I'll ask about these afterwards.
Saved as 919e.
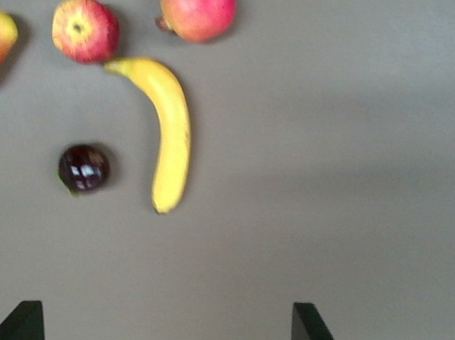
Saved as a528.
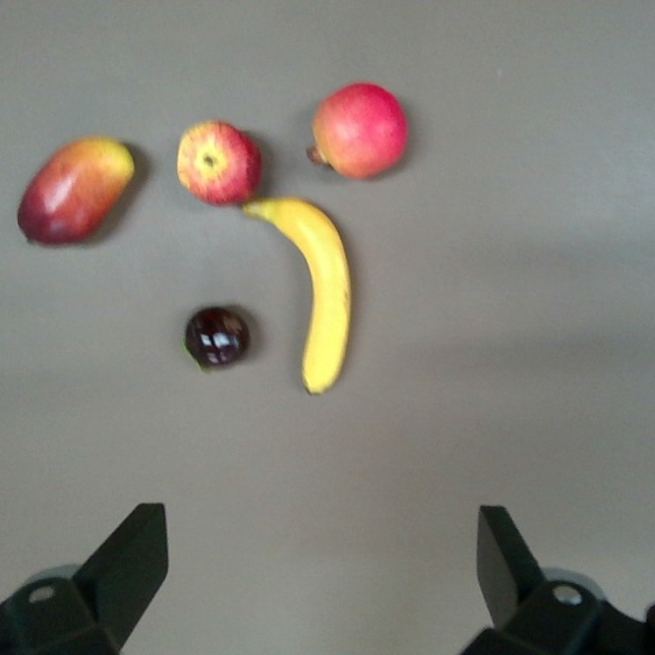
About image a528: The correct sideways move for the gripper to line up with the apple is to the left.
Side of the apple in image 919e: left.
